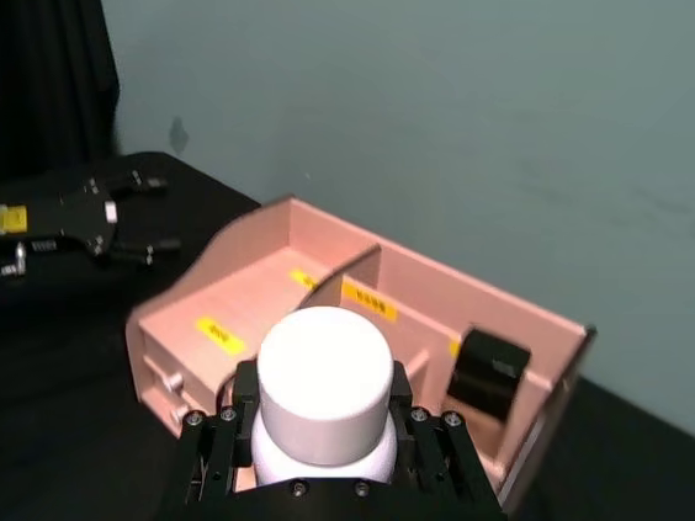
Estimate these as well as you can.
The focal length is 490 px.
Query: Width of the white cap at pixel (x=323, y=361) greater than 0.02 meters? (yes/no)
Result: Yes
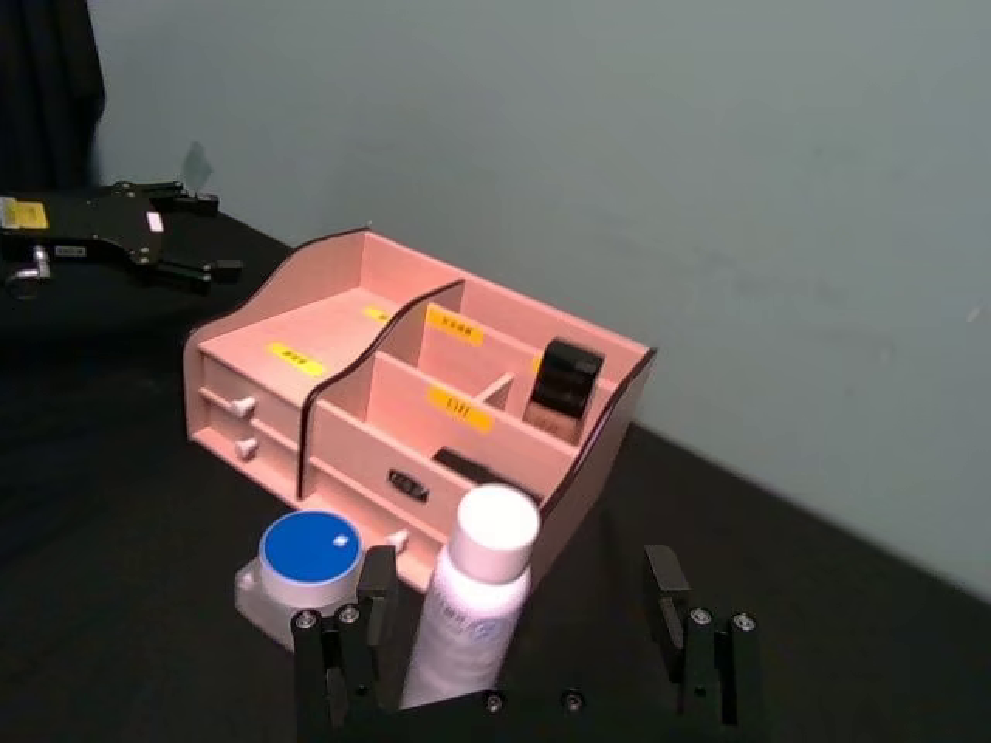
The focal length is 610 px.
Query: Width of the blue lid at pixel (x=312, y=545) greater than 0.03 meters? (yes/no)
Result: Yes
